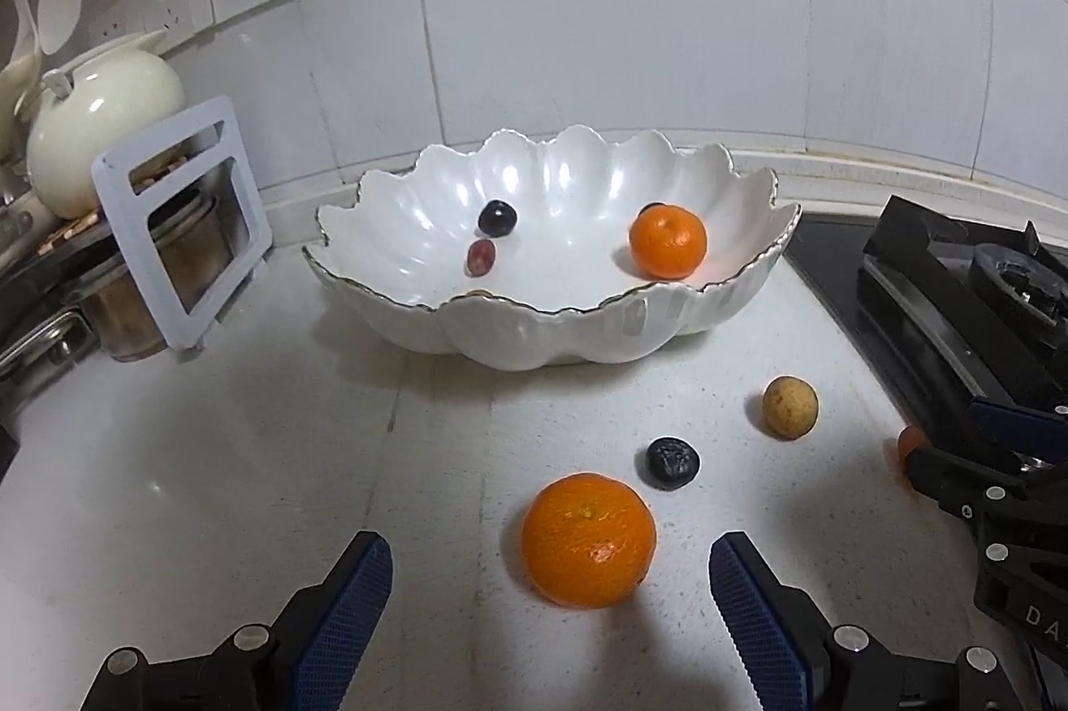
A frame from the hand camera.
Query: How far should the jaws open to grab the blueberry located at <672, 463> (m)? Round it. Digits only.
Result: 0.02
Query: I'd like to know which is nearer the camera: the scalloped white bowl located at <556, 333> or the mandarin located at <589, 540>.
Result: mandarin
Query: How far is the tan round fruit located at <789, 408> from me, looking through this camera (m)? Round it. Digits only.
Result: 0.20
